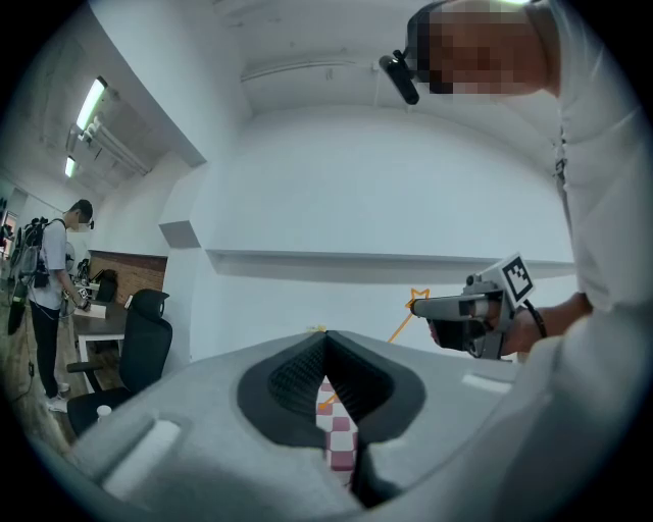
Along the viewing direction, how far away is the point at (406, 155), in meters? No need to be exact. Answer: 0.96 m.
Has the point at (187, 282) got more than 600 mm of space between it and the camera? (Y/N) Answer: Y.
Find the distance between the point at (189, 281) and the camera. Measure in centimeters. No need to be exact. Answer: 83 cm.
